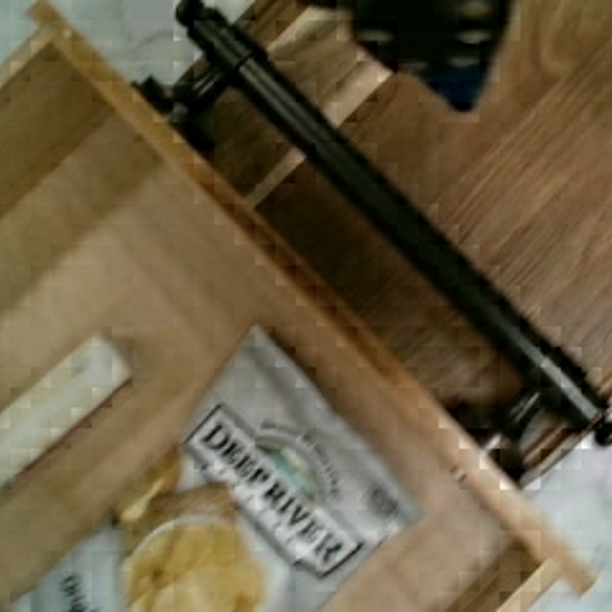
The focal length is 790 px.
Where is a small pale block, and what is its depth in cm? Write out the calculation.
Location: (26, 427)
Opposite edges: (7, 403), (48, 449)
Size in the image = sqrt((48 - 7)^2 + (449 - 403)^2) = 62 px
Physical size ≈ 3.1 cm
Distance from the camera = focal length * physical size / size in the image = 790 * 3.1 / 62 = 39.5 cm
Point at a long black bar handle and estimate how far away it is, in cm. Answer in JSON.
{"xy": [396, 223], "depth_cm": 37.6}
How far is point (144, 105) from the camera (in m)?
0.363
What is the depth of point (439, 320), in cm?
44.0
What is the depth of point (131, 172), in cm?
44.6
